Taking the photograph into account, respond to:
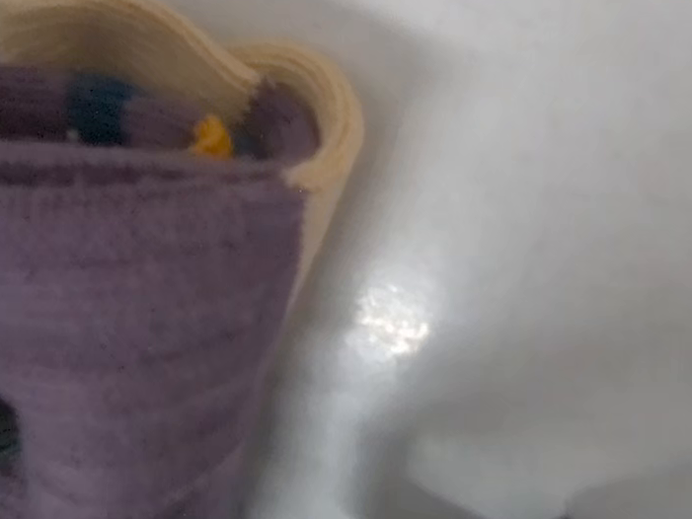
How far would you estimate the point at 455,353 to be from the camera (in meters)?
0.095

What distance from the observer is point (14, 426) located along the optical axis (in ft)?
0.302

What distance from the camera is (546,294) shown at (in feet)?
0.284

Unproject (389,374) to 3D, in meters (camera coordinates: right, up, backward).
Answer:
(0.007, -0.015, -0.100)

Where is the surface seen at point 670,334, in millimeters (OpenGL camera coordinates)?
(42, -9, -81)

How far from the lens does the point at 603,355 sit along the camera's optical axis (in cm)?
8.6

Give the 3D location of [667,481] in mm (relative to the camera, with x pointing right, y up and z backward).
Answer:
(43, -28, -87)

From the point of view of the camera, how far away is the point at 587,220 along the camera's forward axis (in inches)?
3.19

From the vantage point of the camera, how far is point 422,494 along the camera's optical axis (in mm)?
104

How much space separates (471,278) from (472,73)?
0.026 m

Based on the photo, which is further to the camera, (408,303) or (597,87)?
(408,303)

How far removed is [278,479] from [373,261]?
4.1 centimetres

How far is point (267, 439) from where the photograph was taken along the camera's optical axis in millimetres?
114

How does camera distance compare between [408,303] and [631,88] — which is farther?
[408,303]

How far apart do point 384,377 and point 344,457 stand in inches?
0.61

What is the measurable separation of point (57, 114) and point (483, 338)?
2.48 inches

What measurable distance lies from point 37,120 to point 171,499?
48 mm

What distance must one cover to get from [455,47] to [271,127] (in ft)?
0.085

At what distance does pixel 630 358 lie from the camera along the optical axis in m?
0.084

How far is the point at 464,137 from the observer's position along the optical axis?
84 mm
